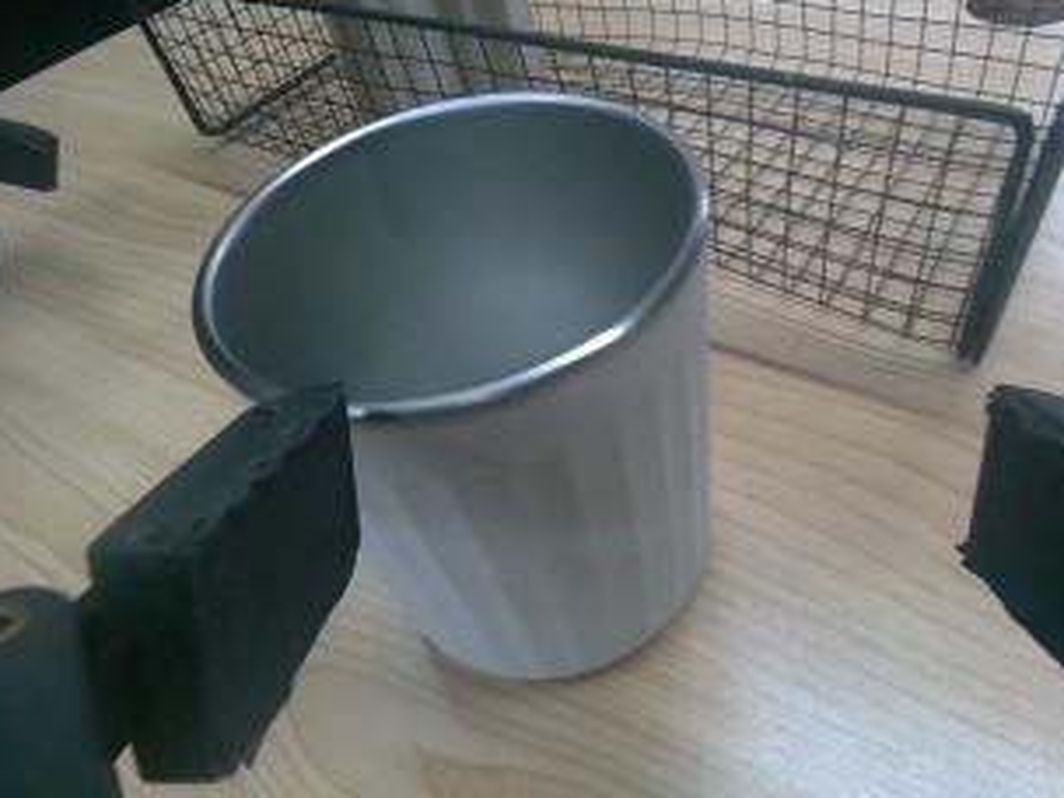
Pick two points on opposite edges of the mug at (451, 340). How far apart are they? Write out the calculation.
True size ≈ 11.7 cm
Edge pixels: (451, 99), (451, 656)
Size in the image = 656 - 99 = 557 px
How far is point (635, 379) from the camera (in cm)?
11.1
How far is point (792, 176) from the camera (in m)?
0.30
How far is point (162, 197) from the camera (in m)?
0.36
